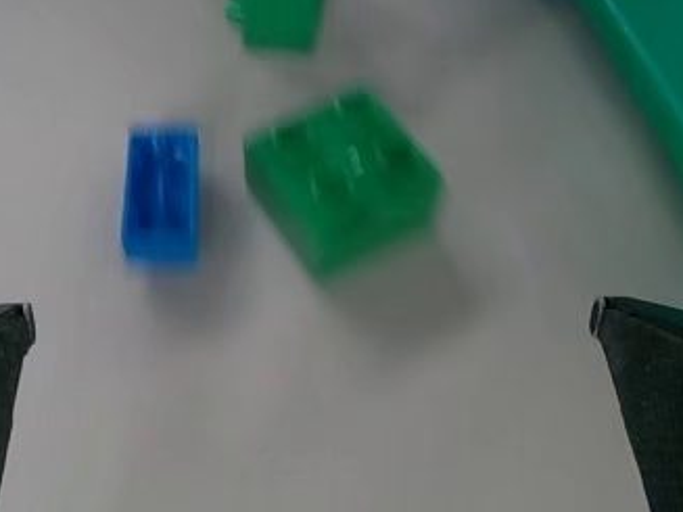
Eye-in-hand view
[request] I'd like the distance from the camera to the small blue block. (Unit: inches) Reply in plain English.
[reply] In camera coordinates, the small blue block has a depth of 7.3 in.
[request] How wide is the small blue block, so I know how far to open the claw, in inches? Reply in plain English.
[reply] To grasp the small blue block, the gripper must open about 0.6 in.
